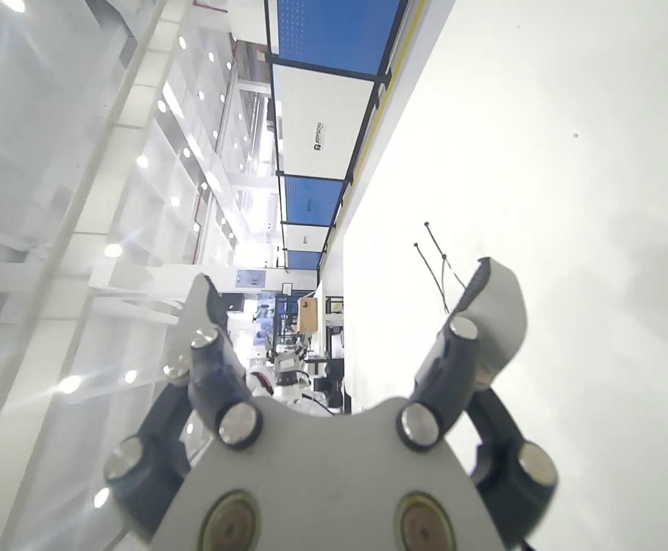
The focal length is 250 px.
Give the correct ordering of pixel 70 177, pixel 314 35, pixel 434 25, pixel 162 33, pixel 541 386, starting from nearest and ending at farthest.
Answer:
pixel 541 386 < pixel 434 25 < pixel 314 35 < pixel 70 177 < pixel 162 33

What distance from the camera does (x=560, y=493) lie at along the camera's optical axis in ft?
0.548

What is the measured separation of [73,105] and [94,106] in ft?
1.348

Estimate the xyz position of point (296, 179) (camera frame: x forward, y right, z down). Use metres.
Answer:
(3.140, -0.546, -1.151)

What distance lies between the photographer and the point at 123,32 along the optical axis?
4.334 metres

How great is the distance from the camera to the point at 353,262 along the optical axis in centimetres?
79.2

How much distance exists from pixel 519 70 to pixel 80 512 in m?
6.509

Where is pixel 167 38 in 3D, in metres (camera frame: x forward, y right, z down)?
(4.827, -3.595, -4.759)

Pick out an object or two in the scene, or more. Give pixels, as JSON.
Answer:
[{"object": "zip ties", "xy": [444, 256]}]

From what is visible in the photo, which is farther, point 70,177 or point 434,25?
point 70,177

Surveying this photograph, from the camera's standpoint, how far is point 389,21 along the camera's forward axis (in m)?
1.759

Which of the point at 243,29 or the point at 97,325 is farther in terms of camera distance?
the point at 243,29

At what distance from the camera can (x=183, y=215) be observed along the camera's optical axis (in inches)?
246.07

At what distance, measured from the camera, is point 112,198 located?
4.109 m

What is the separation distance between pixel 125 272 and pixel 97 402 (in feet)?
7.307

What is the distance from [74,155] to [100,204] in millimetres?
798

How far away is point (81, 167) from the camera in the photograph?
153.11 inches

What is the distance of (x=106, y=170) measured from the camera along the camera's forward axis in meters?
4.160
